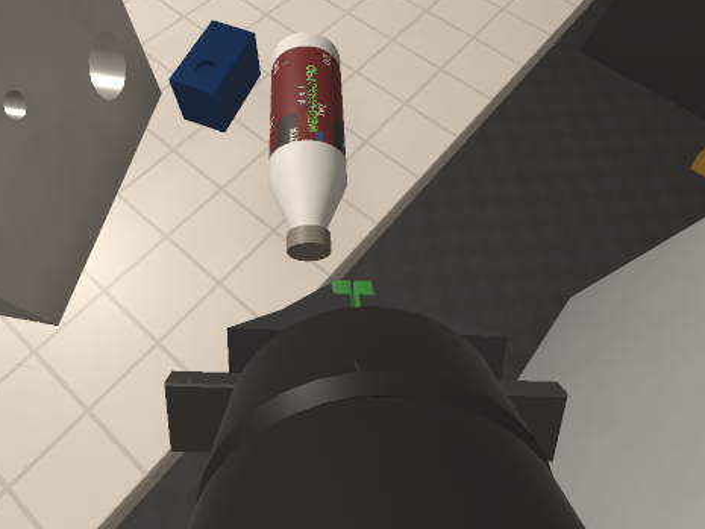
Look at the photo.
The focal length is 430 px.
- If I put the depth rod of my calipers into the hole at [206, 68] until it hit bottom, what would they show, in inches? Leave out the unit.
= 0.2
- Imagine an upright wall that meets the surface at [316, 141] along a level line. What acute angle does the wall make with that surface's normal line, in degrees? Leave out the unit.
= 13
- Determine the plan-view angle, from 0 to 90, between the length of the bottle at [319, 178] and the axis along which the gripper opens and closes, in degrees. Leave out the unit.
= 87
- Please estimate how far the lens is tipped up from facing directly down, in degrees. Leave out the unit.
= 24
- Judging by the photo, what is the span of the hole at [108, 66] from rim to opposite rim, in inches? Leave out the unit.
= 1.7
